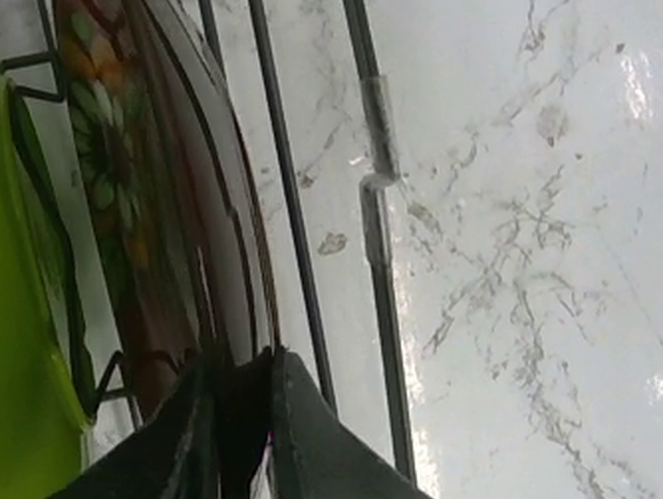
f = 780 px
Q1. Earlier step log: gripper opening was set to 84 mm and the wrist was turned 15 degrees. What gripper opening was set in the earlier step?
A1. 84 mm

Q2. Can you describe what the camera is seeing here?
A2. A dark gripper reaches in from the bottom edge toward a dark, glossy, curved item standing in a wire rack. Beside it are a surface with a colorful floral pattern and a bright green item on the left. The rack sits on a shiny white surface with grey-brown, marble-like veining.

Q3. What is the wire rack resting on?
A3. The rack is on a glossy white surface with marble-like veins.

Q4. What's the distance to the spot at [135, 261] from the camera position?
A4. About 15.3 centimetres.

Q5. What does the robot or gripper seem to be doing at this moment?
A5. It seems to be picking up or placing a dark, glossy item in a wire rack.

